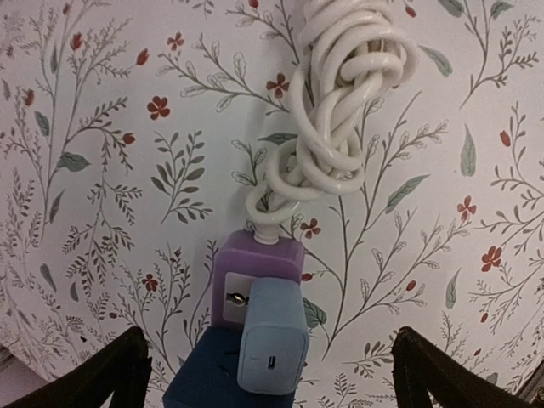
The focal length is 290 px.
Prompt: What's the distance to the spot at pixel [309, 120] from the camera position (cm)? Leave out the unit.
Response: 13

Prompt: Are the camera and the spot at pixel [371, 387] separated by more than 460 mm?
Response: no

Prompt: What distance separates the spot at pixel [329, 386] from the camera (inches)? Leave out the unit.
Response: 8

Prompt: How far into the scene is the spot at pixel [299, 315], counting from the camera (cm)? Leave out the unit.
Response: 12

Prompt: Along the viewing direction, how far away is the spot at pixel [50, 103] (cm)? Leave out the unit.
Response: 19

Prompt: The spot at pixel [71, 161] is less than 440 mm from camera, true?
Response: yes

